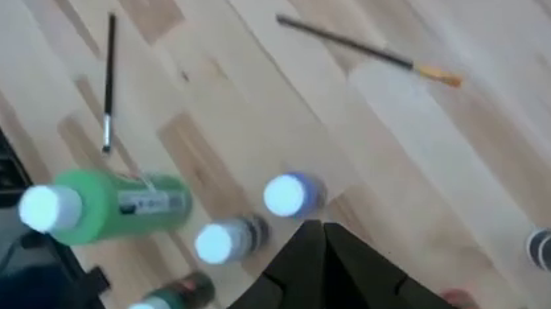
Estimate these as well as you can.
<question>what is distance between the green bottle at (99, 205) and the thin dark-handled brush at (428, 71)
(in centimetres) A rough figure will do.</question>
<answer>28 centimetres</answer>
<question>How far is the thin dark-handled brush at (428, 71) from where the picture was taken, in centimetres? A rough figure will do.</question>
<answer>36 centimetres</answer>
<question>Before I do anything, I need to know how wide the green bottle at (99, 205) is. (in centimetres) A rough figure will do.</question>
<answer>4 centimetres</answer>
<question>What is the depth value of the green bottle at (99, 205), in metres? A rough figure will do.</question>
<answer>0.27 metres</answer>
